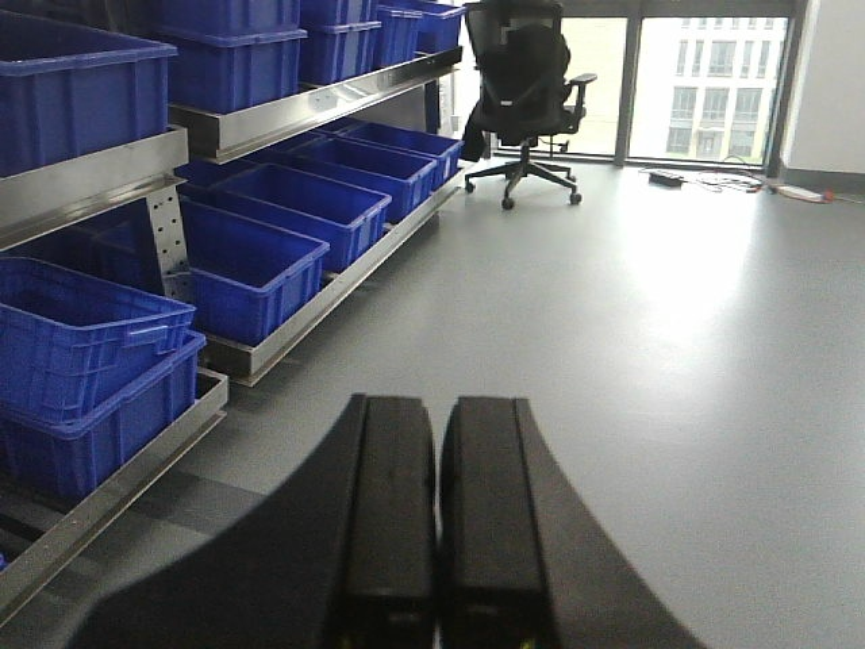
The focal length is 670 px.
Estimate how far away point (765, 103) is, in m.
3.632
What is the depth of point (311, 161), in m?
2.461
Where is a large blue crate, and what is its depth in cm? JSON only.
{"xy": [83, 91], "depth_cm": 101.5}
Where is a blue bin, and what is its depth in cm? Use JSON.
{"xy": [233, 73], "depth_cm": 138.0}
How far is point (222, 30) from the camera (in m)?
1.331
